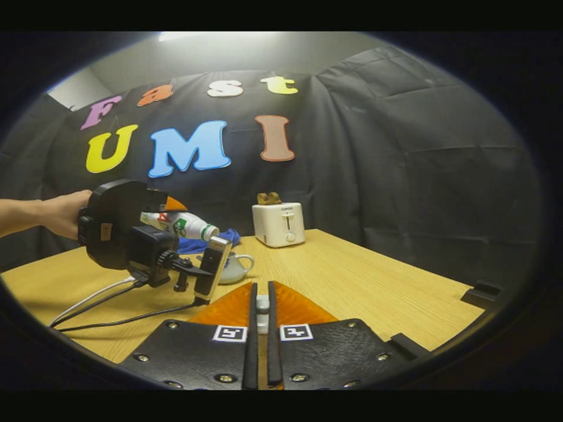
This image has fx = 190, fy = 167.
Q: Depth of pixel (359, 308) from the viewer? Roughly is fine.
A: Somewhere near 8 in.
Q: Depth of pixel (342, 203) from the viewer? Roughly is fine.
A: Somewhere near 32 in.
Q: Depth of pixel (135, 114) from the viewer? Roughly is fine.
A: Somewhere near 25 in.
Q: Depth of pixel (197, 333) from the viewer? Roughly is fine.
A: Somewhere near 2 in.
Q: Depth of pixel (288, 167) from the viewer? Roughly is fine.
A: Somewhere near 32 in.
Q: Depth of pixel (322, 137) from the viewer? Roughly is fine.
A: Somewhere near 32 in.
